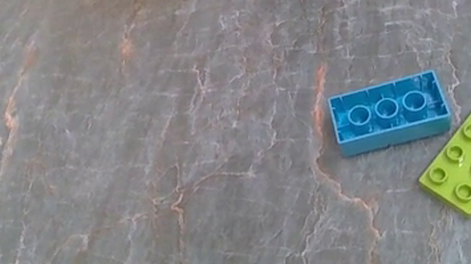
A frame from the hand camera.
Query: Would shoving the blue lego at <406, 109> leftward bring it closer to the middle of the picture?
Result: Yes.
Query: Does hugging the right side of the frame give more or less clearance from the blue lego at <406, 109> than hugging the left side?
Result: Less.
